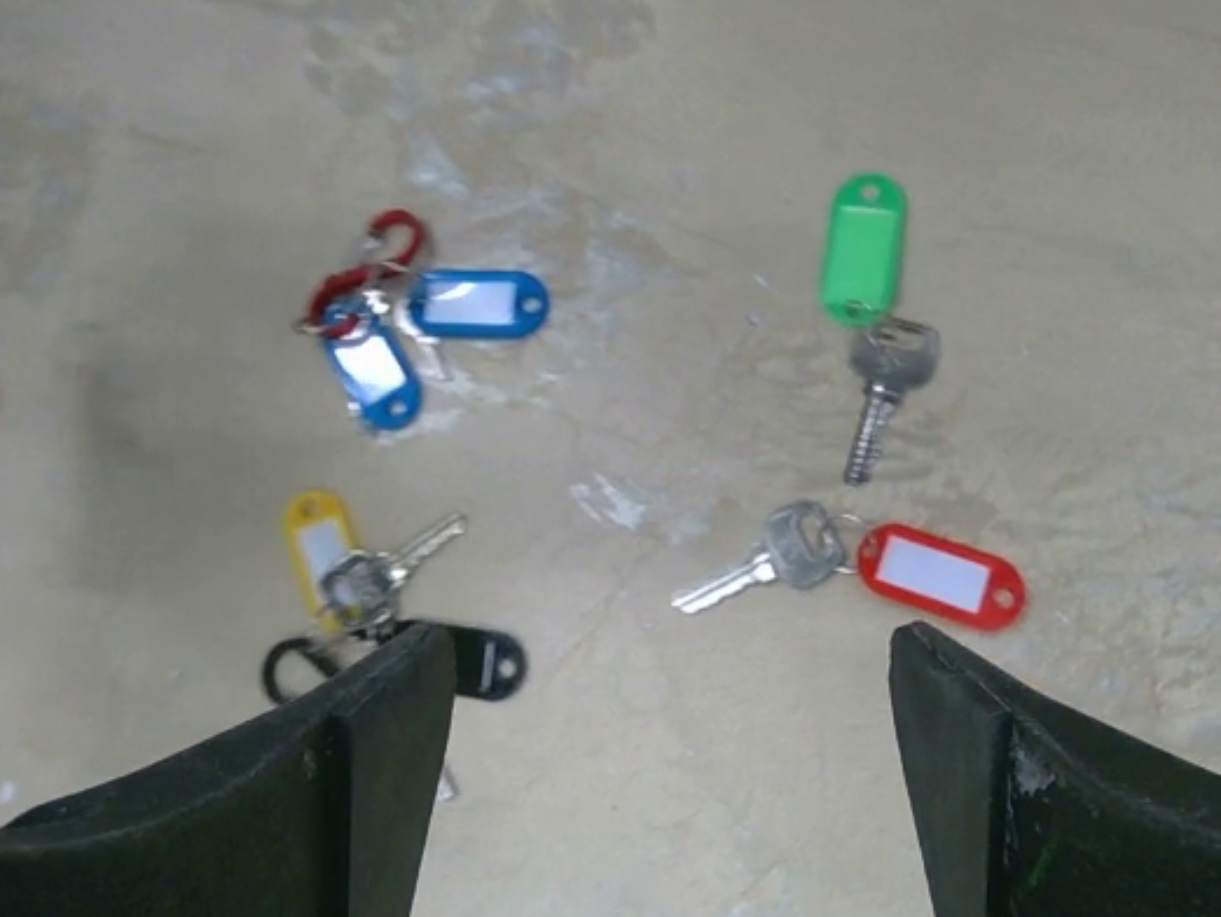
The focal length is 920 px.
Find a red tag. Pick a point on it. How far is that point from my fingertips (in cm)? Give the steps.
Where the fingertips would meet: at (670, 643), depth ≈ 15.0 cm
Red tag: at (955, 581), depth ≈ 26.3 cm
Ahead = object depth - fingertip depth = 26.3 - 15.0 = 11.3 cm
Right of the fingertips ≈ 8.1 cm
Down from the fingertips ≈ -0.6 cm
Distance = sqrt(ahead^2 + right^2 + down^2) = sqrt(11.3^2 + 8.1^2 + (-0.6)^2) = 13.9 cm
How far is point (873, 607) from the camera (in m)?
0.272
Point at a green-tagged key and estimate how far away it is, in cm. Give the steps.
Location: (866, 216)
Edge pixels: (854, 326), (873, 173)
Size in pixels = sqrt((873 - 854)^2 + (326 - 173)^2) = 154 px
Real size ≈ 4.9 cm
Distance from the camera = focal length * real size / size in pixels = 920 * 4.9 / 154 = 29.3 cm
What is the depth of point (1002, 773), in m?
0.100
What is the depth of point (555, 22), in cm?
31.0
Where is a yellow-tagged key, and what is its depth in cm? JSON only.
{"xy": [316, 520], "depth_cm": 30.8}
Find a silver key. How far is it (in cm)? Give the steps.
Location: (798, 550)
Edge pixels: (680, 609), (831, 529)
Size in pixels = sqrt((831 - 680)^2 + (609 - 529)^2) = 171 px
Real size ≈ 5.2 cm
Distance from the camera = focal length * real size / size in pixels = 920 * 5.2 / 171 = 28.0 cm
